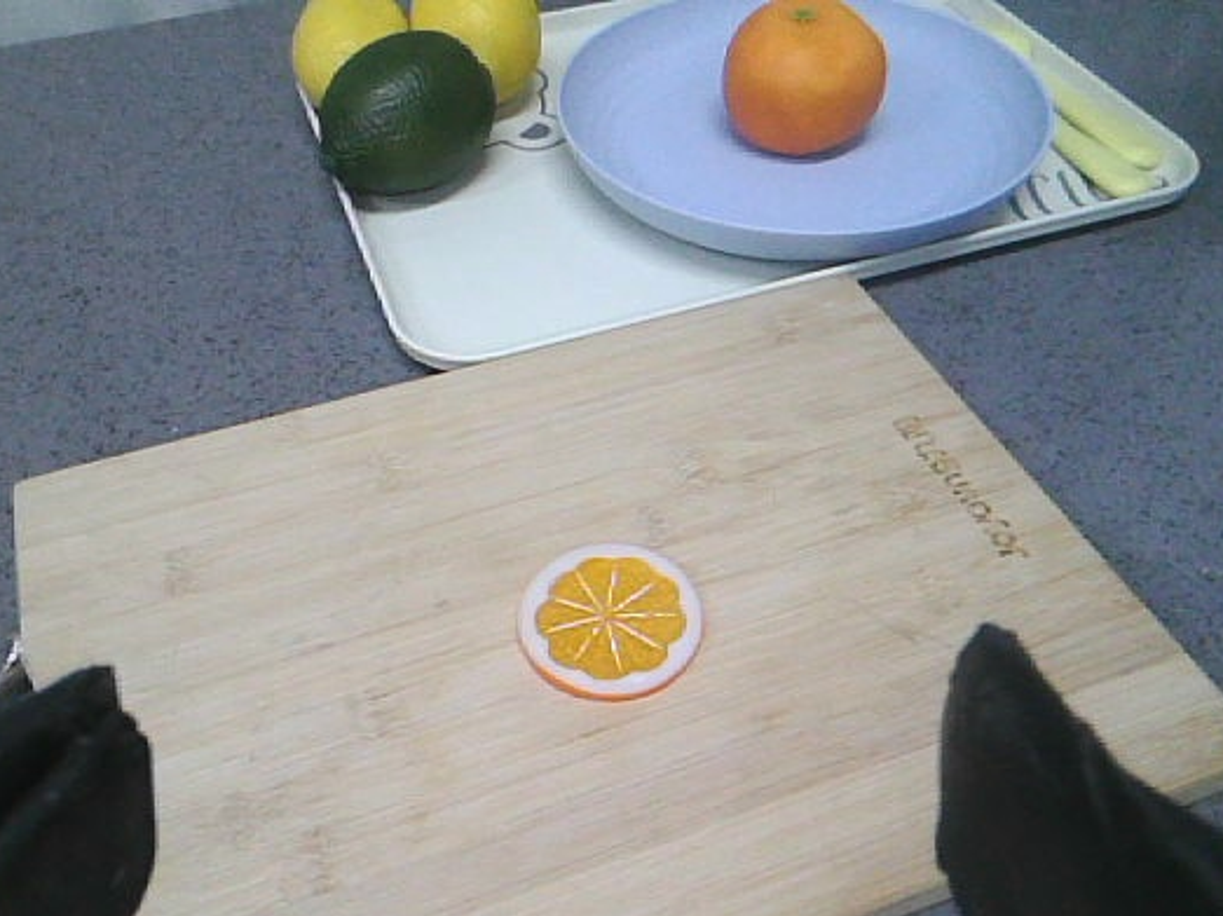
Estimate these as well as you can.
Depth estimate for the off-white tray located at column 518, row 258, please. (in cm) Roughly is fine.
50
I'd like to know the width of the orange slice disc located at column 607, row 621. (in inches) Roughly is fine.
2
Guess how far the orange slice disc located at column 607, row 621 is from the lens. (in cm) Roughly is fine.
35
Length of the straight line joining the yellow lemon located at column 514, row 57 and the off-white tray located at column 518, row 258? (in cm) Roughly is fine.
12
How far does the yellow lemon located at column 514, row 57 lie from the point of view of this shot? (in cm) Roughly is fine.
55
